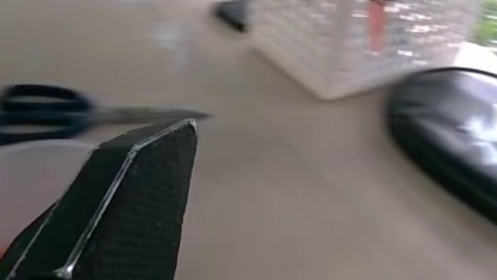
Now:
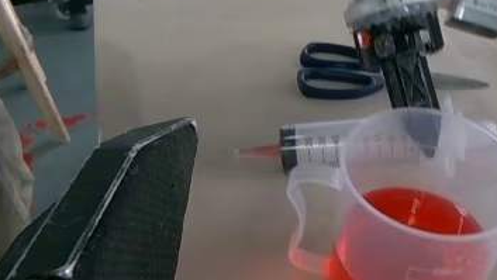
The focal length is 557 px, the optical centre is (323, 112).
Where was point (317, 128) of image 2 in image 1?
out of view
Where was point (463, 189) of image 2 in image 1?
hidden
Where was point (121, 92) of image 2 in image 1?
out of view
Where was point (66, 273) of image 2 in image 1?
on the gripper
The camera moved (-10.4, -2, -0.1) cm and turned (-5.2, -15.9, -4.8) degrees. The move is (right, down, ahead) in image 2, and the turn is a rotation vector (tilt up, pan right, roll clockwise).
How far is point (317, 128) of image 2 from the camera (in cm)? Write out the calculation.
Same point in image 1: out of view, so can't triangulate
Depth ≈ 40.4 cm
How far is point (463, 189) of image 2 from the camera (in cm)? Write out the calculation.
Same point in image 1: hidden, so can't triangulate
Depth ≈ 30.0 cm
